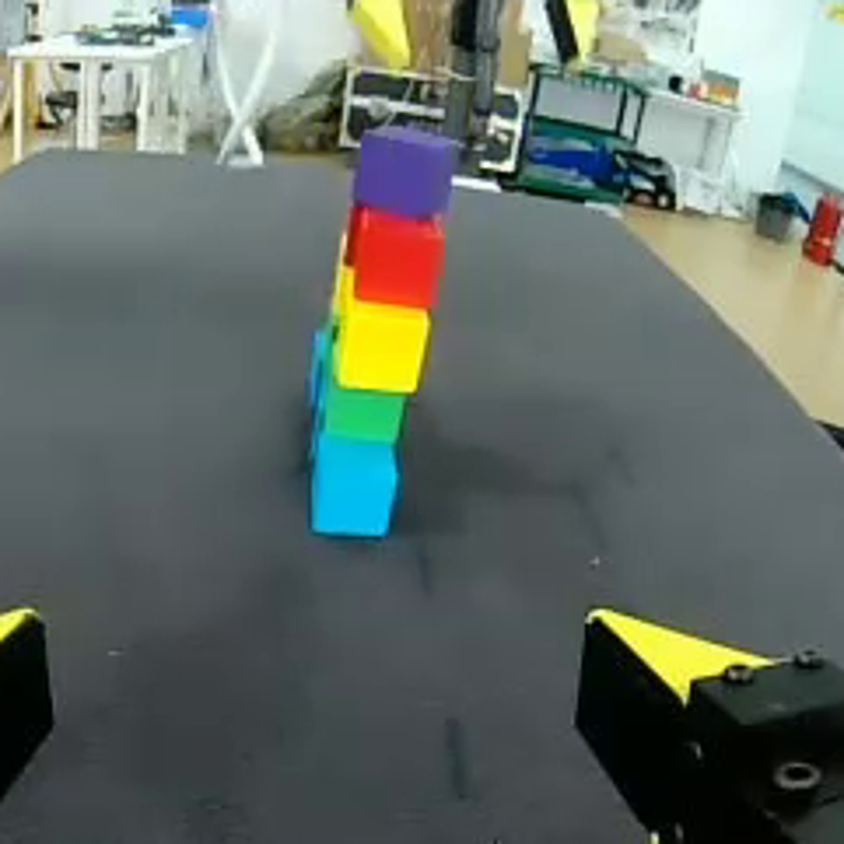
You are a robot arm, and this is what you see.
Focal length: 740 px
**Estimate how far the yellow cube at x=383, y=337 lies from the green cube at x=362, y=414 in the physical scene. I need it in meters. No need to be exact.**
0.03

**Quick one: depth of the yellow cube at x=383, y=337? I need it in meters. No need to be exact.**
0.28

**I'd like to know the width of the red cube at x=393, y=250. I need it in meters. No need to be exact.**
0.03

